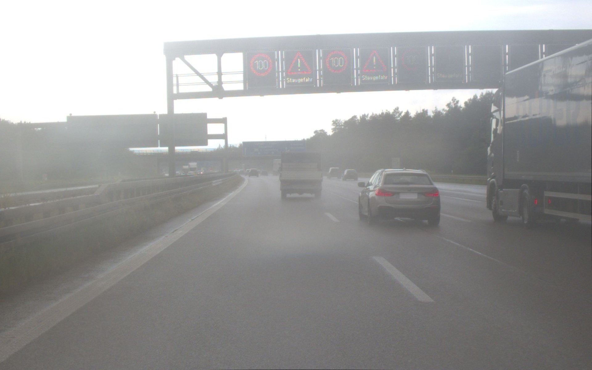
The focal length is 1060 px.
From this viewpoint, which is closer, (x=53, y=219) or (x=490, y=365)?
(x=490, y=365)

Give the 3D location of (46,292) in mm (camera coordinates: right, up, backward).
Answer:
(-2946, -1315, -12562)

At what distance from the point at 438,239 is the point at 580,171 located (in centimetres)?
452

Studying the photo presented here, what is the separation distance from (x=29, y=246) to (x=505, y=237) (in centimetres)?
1268

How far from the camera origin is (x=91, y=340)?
9.15m

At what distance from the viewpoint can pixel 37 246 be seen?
51.6 feet

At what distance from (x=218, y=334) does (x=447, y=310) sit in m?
2.78

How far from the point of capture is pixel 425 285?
1335cm

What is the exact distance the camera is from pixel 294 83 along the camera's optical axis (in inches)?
2095

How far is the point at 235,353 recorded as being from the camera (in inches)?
337

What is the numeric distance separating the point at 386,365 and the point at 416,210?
17.6 m

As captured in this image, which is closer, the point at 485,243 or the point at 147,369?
the point at 147,369

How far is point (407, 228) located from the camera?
83.4 feet

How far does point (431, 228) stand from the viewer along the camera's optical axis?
2546 centimetres

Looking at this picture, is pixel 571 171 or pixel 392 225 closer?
pixel 571 171

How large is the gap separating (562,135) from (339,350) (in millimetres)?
15869

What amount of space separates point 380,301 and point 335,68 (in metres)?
42.1

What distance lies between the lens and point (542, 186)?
2436cm

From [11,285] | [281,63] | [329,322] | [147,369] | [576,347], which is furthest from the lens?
[281,63]

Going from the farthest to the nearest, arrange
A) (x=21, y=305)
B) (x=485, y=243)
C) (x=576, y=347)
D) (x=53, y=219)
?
(x=485, y=243) → (x=53, y=219) → (x=21, y=305) → (x=576, y=347)

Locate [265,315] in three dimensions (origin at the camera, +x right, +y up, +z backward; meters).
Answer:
(-0.30, -1.38, -10.93)

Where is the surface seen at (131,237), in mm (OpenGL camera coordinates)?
(-3313, -1137, -21536)

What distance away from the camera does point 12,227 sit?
15.4m
